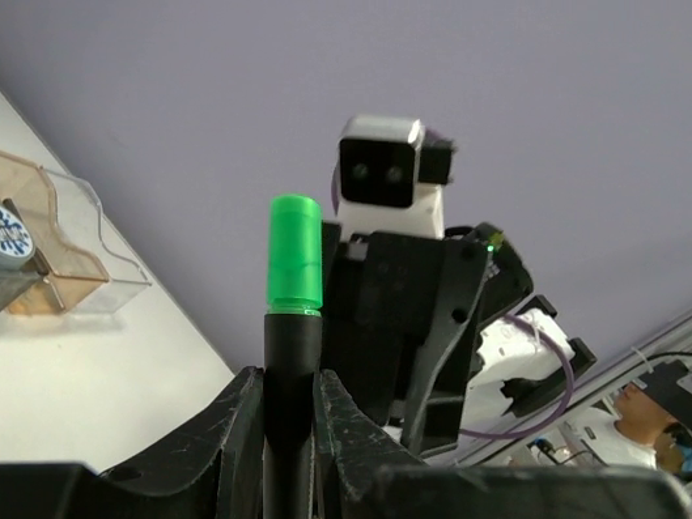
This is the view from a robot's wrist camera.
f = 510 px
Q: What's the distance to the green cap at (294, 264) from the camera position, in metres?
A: 0.144 metres
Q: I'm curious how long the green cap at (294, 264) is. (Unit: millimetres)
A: 34 millimetres
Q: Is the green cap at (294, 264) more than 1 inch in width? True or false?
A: false
